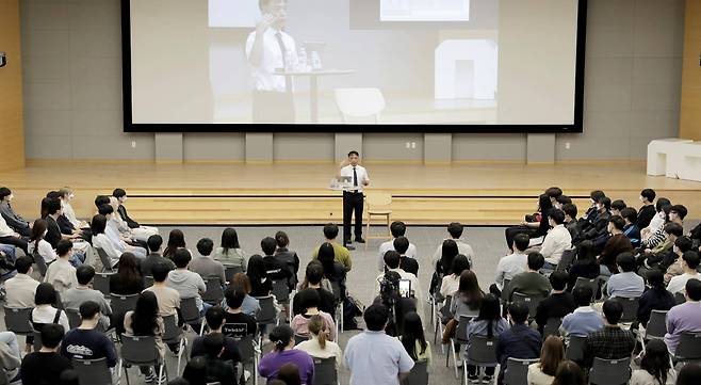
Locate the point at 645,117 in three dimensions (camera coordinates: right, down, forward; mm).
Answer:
(5796, -1467, 20219)

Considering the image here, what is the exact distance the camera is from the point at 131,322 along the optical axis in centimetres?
787

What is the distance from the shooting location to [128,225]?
13.0 meters

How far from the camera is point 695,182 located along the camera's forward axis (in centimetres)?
1706

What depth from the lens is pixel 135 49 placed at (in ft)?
64.2

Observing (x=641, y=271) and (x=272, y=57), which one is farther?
(x=272, y=57)

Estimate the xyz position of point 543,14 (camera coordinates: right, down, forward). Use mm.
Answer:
(3681, -3387, 19562)

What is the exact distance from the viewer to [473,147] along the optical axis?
20.1 m

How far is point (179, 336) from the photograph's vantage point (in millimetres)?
8547

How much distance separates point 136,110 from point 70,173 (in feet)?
6.34

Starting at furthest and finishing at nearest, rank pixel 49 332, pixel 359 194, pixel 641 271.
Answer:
pixel 359 194
pixel 641 271
pixel 49 332

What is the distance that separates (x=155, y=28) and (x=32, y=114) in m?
3.03

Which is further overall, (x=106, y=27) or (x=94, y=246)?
(x=106, y=27)

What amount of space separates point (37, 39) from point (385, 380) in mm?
15111

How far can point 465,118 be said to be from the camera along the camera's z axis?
19.8 m

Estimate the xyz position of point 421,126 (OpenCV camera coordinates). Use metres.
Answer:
(1.37, -1.27, 19.83)

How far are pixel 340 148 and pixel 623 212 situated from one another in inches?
348

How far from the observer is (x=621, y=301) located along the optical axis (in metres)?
8.77

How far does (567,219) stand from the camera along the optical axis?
12.1 meters

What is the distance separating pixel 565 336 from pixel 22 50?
49.1 feet

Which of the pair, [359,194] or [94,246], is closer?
[94,246]

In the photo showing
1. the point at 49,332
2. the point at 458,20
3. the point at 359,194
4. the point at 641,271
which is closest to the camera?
the point at 49,332

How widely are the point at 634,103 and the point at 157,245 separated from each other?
12.9 m
